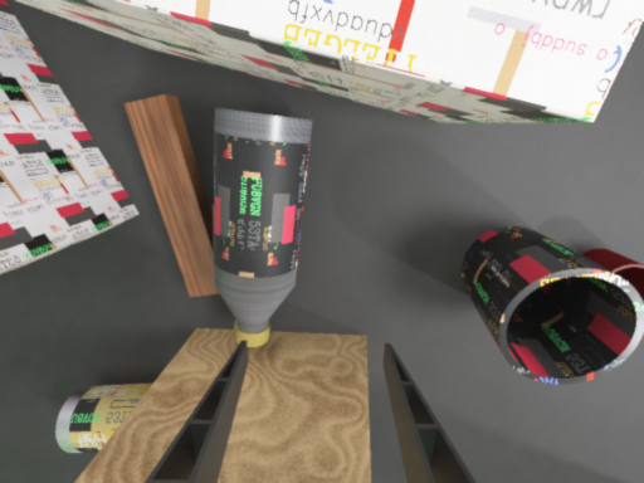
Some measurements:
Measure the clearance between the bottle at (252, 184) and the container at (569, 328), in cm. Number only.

13.4

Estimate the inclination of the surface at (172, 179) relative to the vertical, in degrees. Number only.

90

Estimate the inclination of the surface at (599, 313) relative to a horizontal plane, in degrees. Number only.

89

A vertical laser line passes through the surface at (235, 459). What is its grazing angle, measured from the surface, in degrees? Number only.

0

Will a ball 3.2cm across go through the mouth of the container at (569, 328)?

yes

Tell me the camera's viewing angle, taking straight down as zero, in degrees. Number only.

20

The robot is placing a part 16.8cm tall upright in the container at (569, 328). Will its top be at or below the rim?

no

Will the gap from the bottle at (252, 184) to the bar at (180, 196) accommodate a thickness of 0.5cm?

yes

